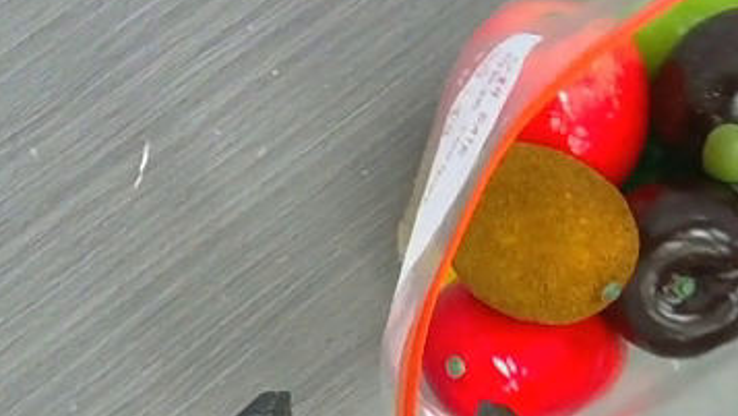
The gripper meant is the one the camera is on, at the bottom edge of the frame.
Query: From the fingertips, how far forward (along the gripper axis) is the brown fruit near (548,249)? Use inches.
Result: Close to 3.7 inches.
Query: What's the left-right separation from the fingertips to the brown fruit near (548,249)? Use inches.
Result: 2.0 inches right, approximately.
